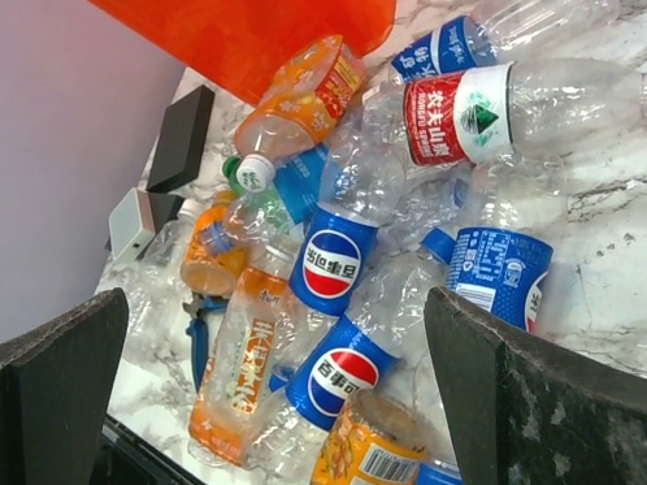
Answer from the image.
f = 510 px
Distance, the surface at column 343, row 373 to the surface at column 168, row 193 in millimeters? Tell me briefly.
Around 493 millimeters, point to point.

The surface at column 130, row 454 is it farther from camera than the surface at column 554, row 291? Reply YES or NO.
YES

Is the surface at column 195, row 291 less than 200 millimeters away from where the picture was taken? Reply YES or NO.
NO

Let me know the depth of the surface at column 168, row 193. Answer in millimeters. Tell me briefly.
Estimated at 759 millimeters.

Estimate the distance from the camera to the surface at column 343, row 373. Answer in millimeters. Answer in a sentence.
The camera is 369 millimeters from the surface at column 343, row 373.

